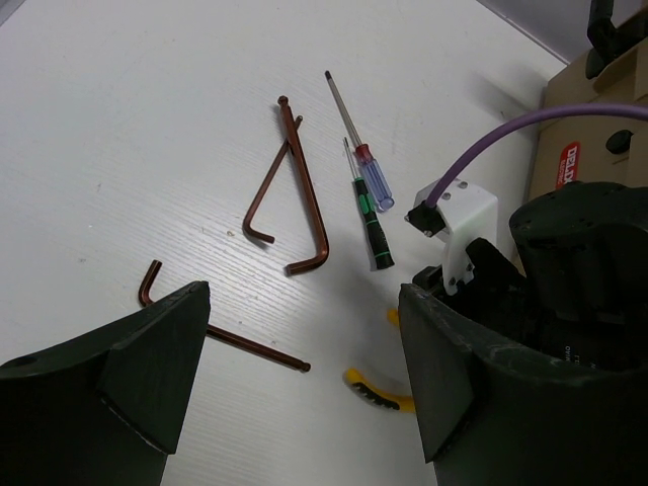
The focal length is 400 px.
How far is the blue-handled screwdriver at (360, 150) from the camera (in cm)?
45.7
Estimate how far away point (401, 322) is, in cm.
14.3
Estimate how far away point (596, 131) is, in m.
0.424
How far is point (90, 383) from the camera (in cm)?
7.4
